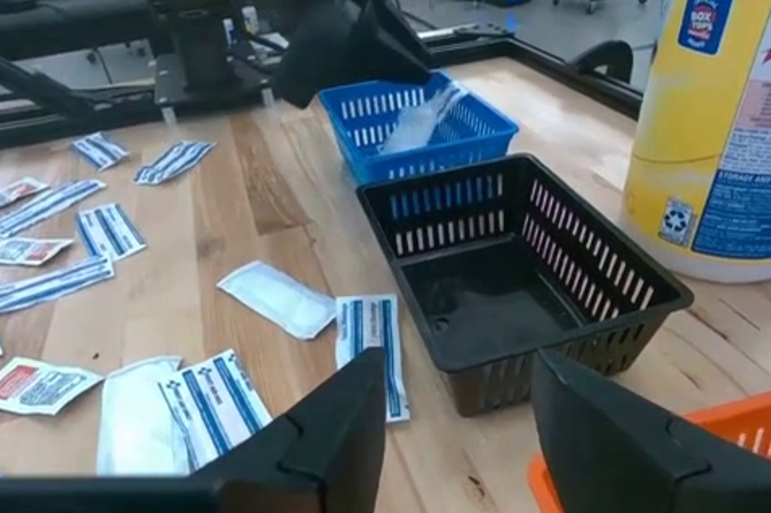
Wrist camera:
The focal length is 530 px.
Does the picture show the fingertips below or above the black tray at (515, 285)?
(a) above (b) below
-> (b) below
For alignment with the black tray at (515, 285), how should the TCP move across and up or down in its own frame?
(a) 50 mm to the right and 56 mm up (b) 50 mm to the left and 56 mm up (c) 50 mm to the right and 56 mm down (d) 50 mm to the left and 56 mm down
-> (c) 50 mm to the right and 56 mm down
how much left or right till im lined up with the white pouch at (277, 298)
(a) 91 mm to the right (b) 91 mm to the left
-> (b) 91 mm to the left
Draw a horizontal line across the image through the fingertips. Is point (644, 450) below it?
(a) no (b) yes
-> (b) yes
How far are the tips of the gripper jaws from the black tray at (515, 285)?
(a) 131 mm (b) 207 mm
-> (b) 207 mm
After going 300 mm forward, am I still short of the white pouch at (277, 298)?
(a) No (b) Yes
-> (a) No
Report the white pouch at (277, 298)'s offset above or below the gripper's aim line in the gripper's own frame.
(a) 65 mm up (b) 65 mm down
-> (b) 65 mm down
